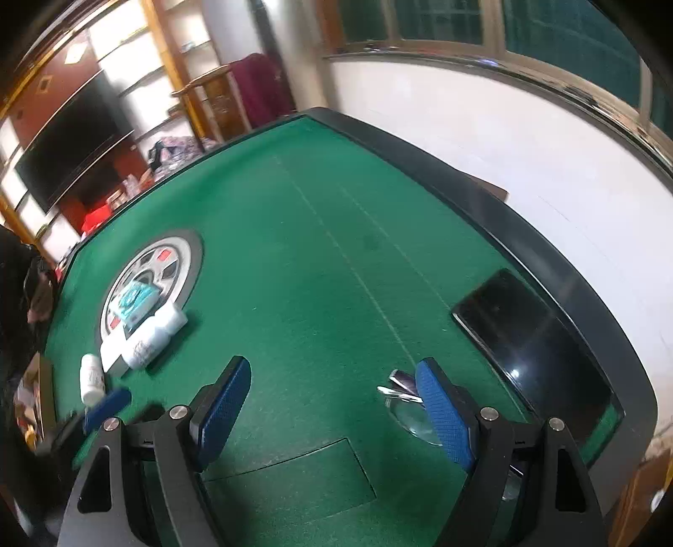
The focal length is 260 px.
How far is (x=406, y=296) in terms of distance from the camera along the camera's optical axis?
0.686ft

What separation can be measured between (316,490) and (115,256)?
53.9 centimetres

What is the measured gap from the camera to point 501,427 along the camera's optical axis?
6.2 cm

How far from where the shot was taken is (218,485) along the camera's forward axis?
14.3 cm

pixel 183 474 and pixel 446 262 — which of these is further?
pixel 446 262

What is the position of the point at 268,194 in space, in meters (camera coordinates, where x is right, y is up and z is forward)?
(-0.093, 0.140, 0.352)

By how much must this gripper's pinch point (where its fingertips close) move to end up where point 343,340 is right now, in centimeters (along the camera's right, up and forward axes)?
(0.7, -0.3, 6.9)

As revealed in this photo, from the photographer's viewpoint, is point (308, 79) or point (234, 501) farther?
point (308, 79)

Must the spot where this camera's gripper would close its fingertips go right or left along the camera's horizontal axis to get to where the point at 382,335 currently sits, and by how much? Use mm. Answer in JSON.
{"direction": "right", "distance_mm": 37}

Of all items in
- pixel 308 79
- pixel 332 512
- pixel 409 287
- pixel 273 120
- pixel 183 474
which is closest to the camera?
pixel 183 474

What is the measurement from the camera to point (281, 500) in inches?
5.27

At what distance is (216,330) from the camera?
22.9 cm

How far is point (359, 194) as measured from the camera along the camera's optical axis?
30.6 cm

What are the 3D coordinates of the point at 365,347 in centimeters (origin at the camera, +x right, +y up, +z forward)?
(2.5, -4.3, 19.1)

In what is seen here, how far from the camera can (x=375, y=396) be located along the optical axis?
0.554 ft

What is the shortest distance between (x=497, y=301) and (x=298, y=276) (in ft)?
0.59

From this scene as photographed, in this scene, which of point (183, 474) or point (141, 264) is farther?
point (141, 264)

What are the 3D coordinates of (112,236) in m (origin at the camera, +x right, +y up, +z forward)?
(-0.541, 0.133, 0.455)

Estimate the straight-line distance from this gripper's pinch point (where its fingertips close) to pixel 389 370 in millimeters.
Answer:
66

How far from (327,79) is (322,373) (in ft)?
7.12

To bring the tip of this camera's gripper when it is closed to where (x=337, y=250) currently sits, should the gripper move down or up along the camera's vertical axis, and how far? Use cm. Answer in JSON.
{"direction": "up", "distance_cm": 7.6}

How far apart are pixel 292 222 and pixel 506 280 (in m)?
0.24

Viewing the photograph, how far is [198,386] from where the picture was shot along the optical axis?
19.8 centimetres

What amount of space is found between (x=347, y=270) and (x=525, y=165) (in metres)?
0.94

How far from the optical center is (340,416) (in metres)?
0.17

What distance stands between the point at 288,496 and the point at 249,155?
567mm

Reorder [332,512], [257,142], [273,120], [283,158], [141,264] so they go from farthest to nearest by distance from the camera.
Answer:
[273,120], [257,142], [283,158], [141,264], [332,512]
